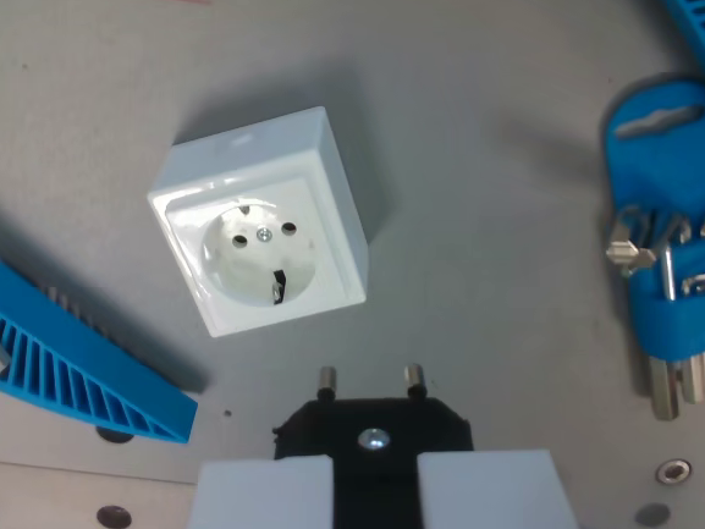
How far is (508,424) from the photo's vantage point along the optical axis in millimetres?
358

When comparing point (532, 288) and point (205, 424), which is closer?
point (532, 288)

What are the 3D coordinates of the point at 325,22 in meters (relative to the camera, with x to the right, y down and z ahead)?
(-0.010, -0.086, 0.270)

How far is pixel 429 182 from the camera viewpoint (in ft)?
0.978

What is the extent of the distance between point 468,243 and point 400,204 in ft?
0.111

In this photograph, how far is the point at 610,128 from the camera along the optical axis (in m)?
0.284

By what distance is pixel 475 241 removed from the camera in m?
0.311

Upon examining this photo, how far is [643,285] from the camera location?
299 millimetres

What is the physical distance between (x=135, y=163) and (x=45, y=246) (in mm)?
57

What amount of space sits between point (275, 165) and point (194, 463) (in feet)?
0.626

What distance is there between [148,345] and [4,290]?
0.065m

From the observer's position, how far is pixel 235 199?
0.249 m

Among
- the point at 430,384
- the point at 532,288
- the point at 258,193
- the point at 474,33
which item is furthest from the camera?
the point at 430,384

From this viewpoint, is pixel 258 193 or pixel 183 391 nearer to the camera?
pixel 258 193

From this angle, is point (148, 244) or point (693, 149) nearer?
point (693, 149)

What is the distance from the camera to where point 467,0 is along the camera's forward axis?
0.871 feet

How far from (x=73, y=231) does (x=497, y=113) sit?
7.01 inches

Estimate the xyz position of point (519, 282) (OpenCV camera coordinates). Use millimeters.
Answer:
(72, 8, 320)

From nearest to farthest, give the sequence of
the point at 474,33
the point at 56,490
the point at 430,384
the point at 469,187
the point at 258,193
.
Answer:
the point at 258,193, the point at 474,33, the point at 469,187, the point at 430,384, the point at 56,490

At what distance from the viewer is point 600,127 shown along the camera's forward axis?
0.287 m

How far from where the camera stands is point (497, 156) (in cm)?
29.3

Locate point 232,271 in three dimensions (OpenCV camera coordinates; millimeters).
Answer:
(-44, 3, 273)

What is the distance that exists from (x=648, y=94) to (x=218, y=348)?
8.16 inches
